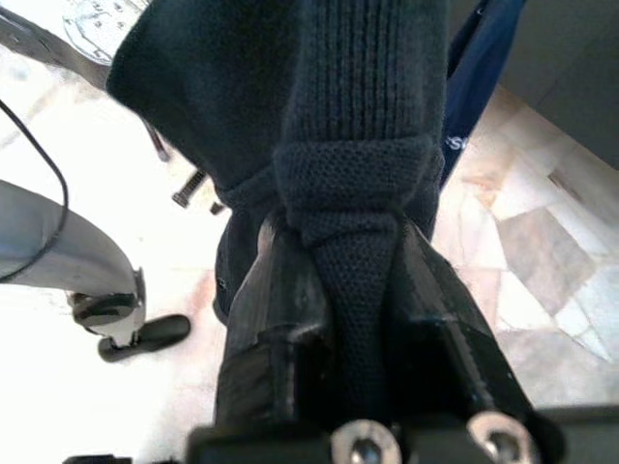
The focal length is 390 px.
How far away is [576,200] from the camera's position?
115.3cm

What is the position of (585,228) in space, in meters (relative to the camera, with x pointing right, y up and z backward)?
(0.791, -0.001, -1.106)

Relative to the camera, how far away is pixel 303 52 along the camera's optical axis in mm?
65

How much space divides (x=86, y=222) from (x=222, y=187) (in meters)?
0.36

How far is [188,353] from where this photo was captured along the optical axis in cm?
82.2

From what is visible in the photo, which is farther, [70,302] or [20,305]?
[20,305]

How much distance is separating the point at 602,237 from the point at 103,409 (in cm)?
132.0

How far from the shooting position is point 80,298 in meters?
0.48

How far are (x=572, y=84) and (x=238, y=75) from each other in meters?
1.12

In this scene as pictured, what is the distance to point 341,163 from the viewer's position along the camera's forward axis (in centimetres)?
6.4

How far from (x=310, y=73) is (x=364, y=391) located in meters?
0.05

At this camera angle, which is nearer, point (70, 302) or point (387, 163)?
point (387, 163)

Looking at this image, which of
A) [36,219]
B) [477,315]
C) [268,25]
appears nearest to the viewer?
[477,315]

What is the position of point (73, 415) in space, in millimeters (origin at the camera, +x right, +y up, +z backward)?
(-453, -359, -745)

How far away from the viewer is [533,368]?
909mm

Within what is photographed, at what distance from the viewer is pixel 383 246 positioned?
2.59 inches

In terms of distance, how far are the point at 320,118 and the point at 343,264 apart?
0.96 inches

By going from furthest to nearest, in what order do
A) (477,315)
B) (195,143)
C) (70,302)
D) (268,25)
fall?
1. (70,302)
2. (195,143)
3. (268,25)
4. (477,315)

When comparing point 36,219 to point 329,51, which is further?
point 36,219

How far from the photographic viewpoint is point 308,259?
65mm

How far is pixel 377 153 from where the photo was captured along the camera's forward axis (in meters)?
0.07

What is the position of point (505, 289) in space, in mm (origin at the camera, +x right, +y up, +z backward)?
(502, -156, -991)

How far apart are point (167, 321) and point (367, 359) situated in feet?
2.72
